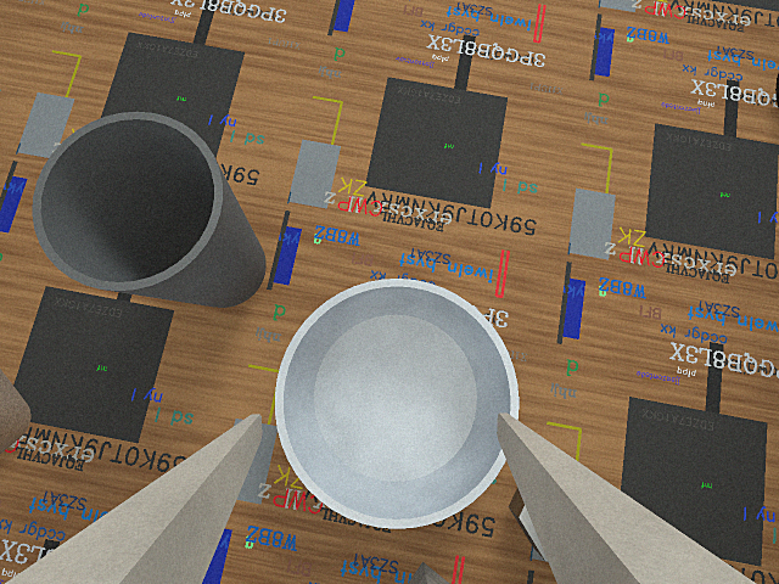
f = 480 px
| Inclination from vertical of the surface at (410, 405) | 90° |
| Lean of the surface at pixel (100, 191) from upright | 6° |
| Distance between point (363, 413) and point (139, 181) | 151 mm |
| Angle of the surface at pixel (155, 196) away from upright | 6° |
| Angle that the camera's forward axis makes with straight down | 11° |
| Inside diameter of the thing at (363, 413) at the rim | 102 mm |
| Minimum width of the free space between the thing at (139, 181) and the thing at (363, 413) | 36 mm |
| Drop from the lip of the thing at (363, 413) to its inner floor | 38 mm |
